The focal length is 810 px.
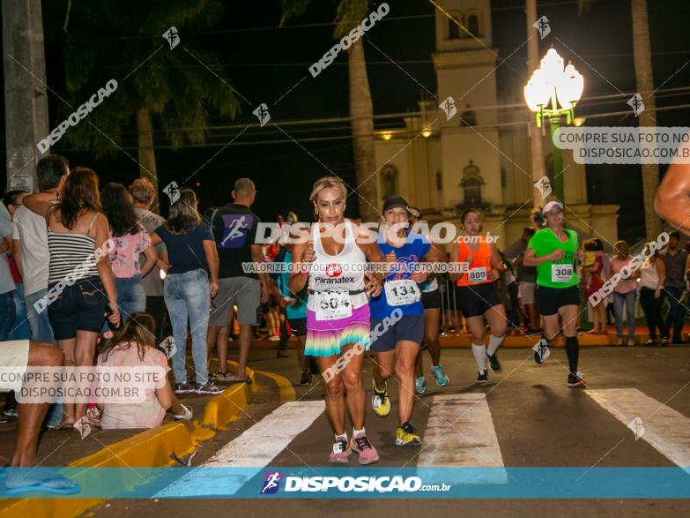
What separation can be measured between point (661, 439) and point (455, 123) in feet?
145

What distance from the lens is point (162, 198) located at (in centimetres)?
4796

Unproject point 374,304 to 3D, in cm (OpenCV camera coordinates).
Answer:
(26, 40, 724)

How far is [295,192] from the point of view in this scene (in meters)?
58.9

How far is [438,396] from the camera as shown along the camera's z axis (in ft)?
30.8

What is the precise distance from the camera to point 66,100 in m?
24.6

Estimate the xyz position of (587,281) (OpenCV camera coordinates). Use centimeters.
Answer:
(519, 49, 1719)

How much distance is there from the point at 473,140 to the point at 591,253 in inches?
1167

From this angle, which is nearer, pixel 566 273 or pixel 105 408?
pixel 105 408

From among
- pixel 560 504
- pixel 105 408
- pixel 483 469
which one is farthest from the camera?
pixel 105 408

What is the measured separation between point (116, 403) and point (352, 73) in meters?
15.6

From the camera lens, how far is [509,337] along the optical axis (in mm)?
16667

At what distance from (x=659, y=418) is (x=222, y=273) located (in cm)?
534

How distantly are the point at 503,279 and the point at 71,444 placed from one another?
12426mm

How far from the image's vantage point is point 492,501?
15.9 ft

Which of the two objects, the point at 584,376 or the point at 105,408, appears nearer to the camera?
the point at 105,408

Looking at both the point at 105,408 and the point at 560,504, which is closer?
the point at 560,504

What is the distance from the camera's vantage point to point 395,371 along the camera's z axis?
23.1 feet

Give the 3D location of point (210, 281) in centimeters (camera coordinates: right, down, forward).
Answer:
(-156, 26, 934)

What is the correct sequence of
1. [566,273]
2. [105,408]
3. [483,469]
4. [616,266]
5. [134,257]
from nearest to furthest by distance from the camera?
[483,469], [105,408], [134,257], [566,273], [616,266]

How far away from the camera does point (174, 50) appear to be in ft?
79.1

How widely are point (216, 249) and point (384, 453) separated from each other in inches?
151

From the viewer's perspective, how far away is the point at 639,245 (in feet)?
102
